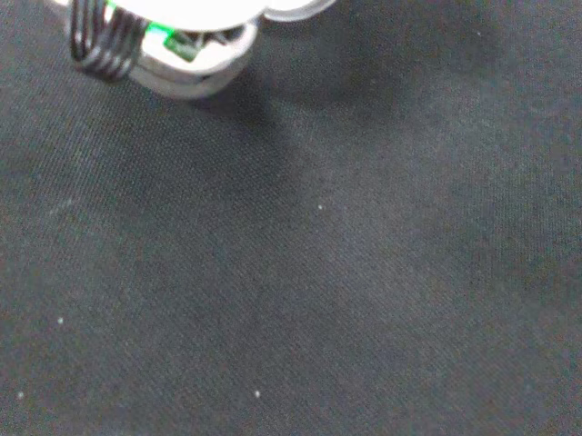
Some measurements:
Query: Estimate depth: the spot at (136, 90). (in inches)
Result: Roughly 4.7in.
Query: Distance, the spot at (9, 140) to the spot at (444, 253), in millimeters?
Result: About 91mm.
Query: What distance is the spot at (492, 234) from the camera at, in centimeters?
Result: That's 12.3cm.
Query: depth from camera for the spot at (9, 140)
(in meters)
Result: About 0.109m.
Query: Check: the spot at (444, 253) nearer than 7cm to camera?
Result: No.
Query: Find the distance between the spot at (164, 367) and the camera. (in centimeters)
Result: Around 9.8cm.
